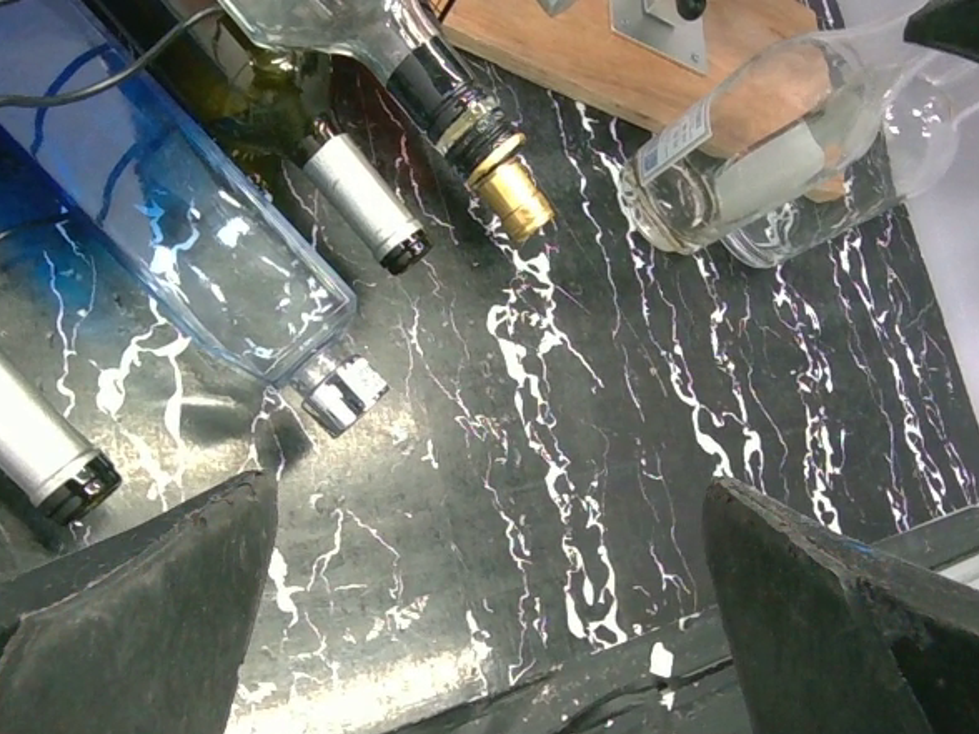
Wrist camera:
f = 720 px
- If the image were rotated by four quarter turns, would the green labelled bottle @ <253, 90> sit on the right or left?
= left
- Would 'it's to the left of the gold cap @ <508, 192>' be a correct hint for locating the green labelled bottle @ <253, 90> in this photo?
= yes
